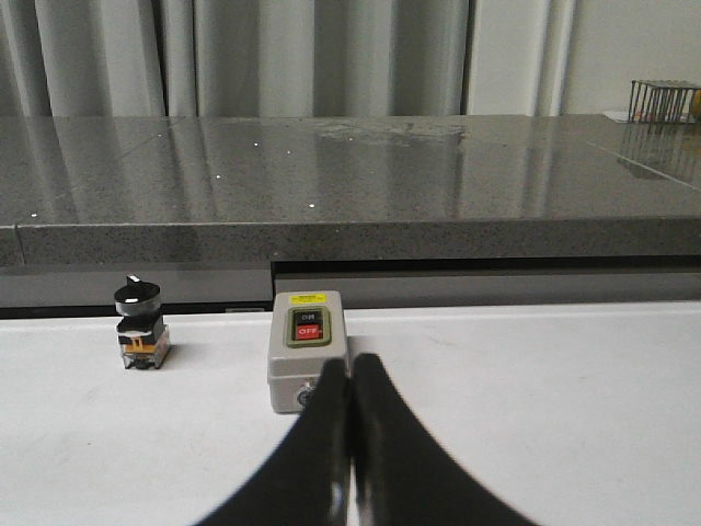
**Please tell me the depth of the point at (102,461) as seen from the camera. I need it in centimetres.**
I'd estimate 35.3cm.

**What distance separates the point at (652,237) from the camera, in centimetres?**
Close to 52.3cm.

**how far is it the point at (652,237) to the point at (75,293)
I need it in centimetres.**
roughly 55.9cm

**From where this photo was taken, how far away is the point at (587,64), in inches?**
The camera is 43.4in from the point at (587,64).

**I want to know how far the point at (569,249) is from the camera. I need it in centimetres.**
The depth is 52.4cm.

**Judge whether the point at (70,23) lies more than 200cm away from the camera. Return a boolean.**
false

